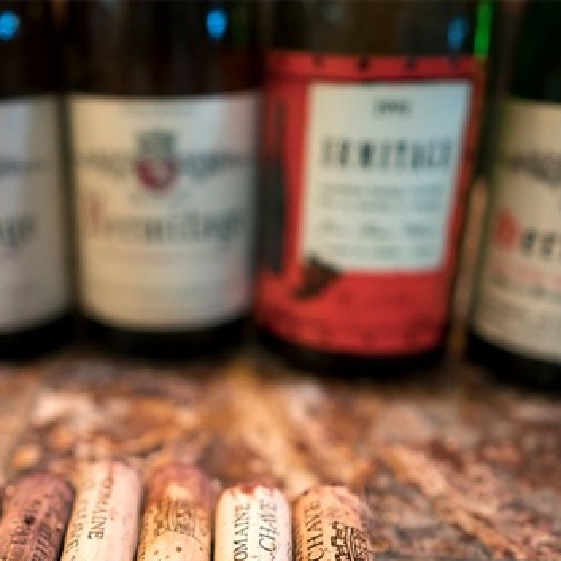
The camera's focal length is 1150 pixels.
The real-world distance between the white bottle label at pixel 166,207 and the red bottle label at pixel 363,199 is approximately 7.9 centimeters.
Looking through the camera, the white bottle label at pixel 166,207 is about 46.8 centimeters away.
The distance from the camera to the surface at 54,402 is 46.3 centimeters.
